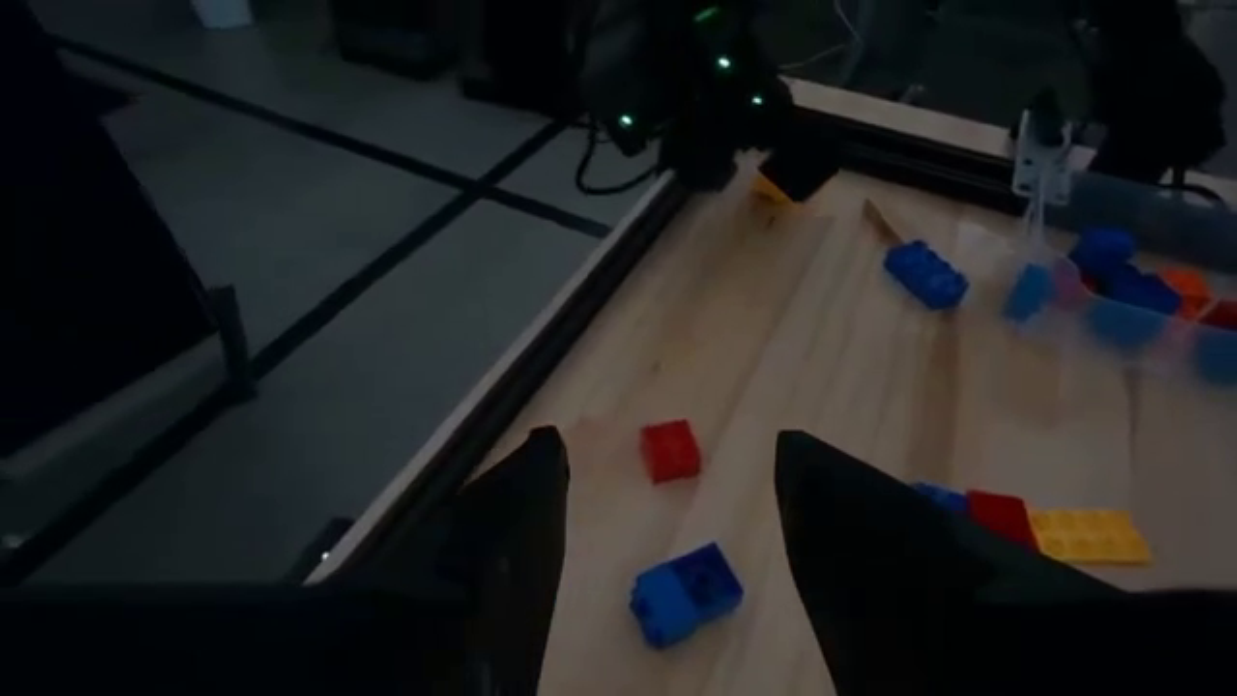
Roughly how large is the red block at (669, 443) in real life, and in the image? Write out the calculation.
Physical size: about 3.4 cm
Endpoints: (666, 424), (676, 477)
Size in pixels = sqrt((676 - 666)^2 + (477 - 424)^2) = 54 px
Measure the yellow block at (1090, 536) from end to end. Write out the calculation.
Physical size: about 6.3 cm
Endpoints: (1036, 534), (1142, 538)
Size in pixels = sqrt((1142 - 1036)^2 + (538 - 534)^2) = 106 px
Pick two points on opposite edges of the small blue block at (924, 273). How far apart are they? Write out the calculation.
Physical size: about 7.2 cm
Endpoints: (894, 248), (958, 303)
Size in pixels = sqrt((958 - 894)^2 + (303 - 248)^2) = 84 px
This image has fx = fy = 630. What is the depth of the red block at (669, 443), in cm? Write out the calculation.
Depth = focal length * physical size / size in pixels = 630 * 3.4 / 54 = 39.7 cm
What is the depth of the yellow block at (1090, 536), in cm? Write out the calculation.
Depth = focal length * physical size / size in pixels = 630 * 6.3 / 106 = 37.4 cm
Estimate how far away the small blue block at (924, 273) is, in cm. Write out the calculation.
Depth = focal length * physical size / size in pixels = 630 * 7.2 / 84 = 54.0 cm
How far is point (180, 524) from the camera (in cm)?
125.3
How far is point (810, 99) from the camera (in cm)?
76.4
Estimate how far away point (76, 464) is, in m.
1.339
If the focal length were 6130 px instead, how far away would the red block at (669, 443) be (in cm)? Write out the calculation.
Depth = focal length * physical size / size in pixels = 6130 * 3.4 / 54 = 386.0 cm
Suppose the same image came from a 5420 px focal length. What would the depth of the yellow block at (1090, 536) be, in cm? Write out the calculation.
Depth = focal length * physical size / size in pixels = 5420 * 6.3 / 106 = 322.1 cm
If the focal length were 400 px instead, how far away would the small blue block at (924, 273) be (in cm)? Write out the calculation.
Depth = focal length * physical size / size in pixels = 400 * 7.2 / 84 = 34.3 cm
